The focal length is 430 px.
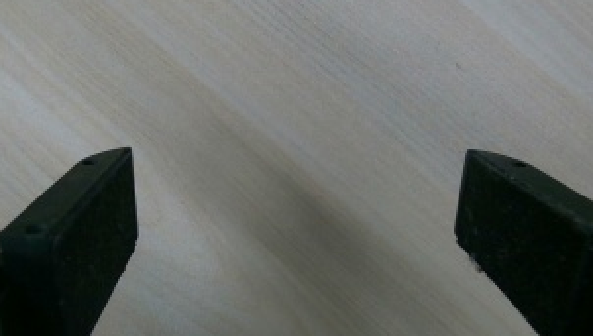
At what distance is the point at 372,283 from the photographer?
0.506 ft

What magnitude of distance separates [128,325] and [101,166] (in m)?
0.09

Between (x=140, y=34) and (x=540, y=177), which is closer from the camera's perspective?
(x=540, y=177)

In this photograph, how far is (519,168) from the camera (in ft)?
0.30

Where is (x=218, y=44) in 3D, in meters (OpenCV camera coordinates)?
(-0.028, -0.044, 0.149)

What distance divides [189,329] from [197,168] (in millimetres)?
57

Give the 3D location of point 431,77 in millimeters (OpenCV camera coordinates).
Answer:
(47, -32, 154)

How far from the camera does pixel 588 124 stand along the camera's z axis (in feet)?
0.52

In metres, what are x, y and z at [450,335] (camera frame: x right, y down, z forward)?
(0.053, 0.058, 0.157)

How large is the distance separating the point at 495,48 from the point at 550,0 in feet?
0.08

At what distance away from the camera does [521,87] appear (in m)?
0.16

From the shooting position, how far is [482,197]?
95 mm

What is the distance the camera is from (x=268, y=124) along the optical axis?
0.15 meters

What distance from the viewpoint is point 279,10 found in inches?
5.89

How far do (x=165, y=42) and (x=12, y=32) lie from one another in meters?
0.06

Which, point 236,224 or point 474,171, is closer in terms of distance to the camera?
point 474,171

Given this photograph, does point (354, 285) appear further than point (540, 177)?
Yes

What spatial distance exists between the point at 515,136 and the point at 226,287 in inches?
4.50

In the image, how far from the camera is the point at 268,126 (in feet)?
0.49

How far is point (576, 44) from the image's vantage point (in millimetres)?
156

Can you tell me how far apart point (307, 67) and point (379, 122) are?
3.2cm
